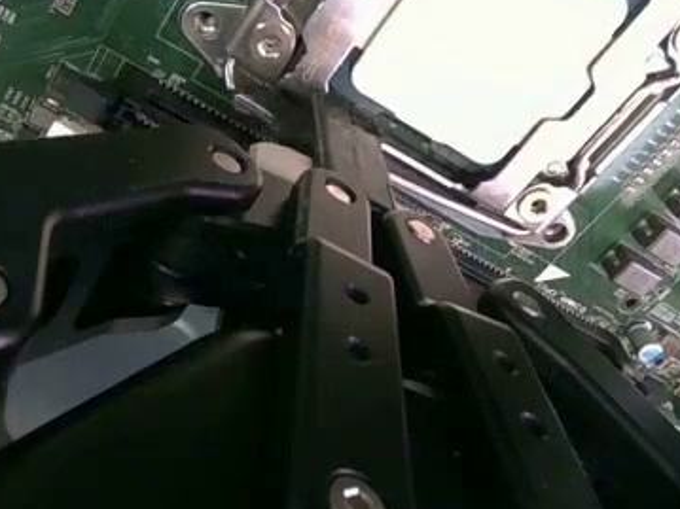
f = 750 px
the cpu seen at [493, 38] / the spot at [616, 123] distance: 3.6 centimetres
distance from camera to the cpu seen at [493, 38]: 14.5 centimetres
distance from the spot at [222, 277] to the spot at [671, 214]: 12.0 centimetres
the spot at [671, 214] z-depth: 18.2 centimetres
distance from camera to the spot at [495, 500]: 7.9 centimetres
